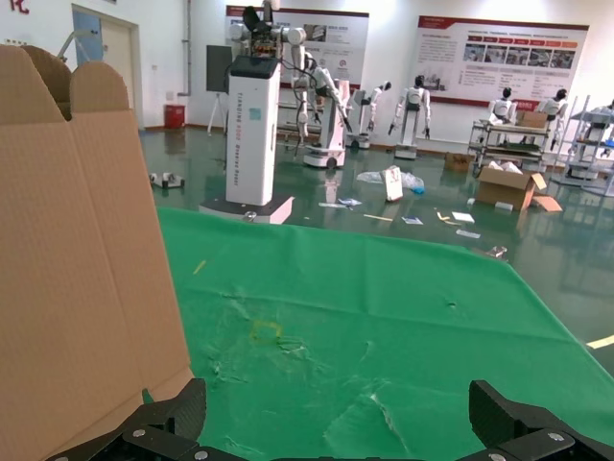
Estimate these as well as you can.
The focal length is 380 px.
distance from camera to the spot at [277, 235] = 0.8 meters
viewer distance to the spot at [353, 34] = 6.0 meters
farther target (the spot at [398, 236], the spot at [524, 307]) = the spot at [398, 236]
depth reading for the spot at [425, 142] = 6.3 meters
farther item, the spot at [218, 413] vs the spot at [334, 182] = the spot at [334, 182]
